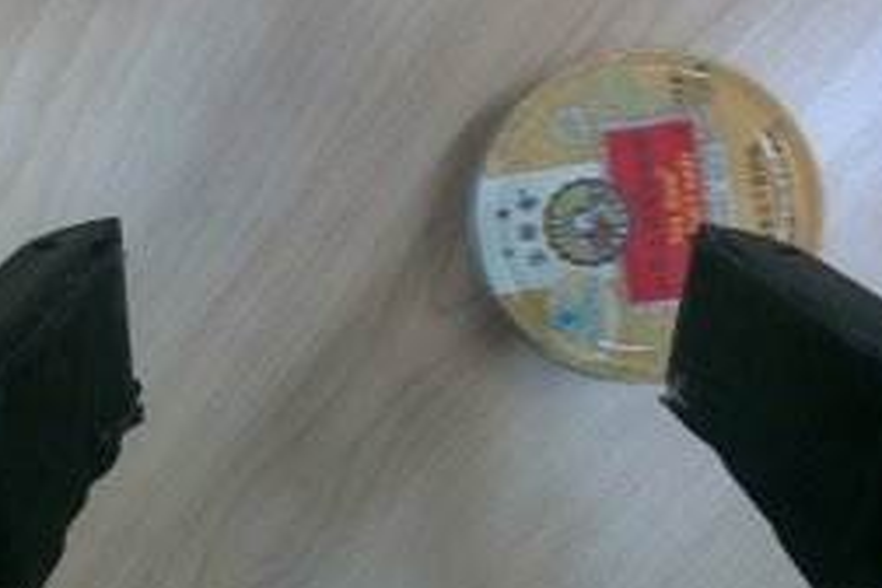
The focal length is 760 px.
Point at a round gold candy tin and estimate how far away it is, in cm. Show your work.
Pixel: (649, 148)
Edges: (505, 312), (768, 92)
Size in the image = √((768 - 505)² + (312 - 92)²) = 343 px
Real size ≈ 7.0 cm
Distance = focal length · real size / size in the image = 760 · 7.0 / 343 = 15.5 cm
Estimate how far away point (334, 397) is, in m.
0.190
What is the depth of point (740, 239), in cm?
9.2
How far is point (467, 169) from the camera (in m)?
0.185
